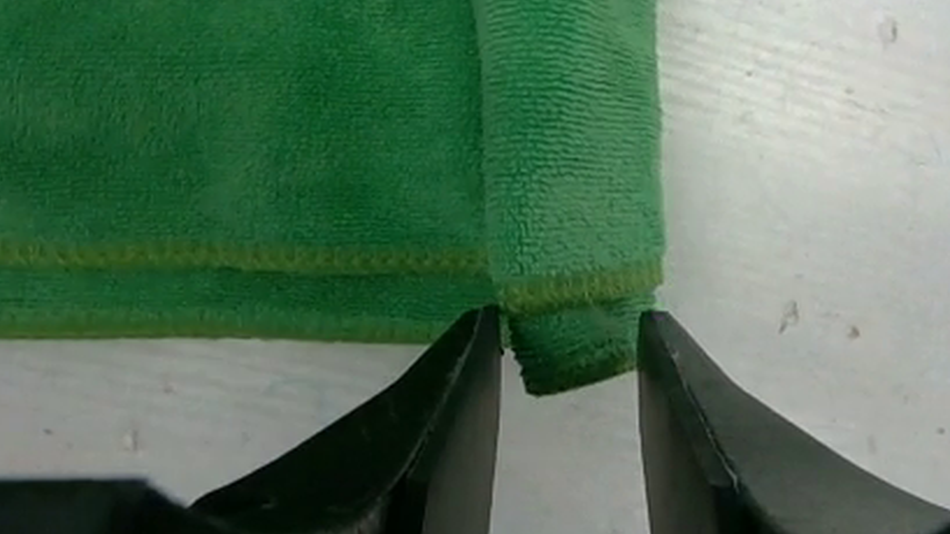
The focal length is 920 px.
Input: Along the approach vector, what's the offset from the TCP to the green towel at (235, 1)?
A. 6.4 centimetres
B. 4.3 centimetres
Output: A.
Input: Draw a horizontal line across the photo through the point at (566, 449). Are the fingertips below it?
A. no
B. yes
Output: A.
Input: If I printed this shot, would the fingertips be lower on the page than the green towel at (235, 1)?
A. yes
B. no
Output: A.
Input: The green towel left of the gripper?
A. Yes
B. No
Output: A.
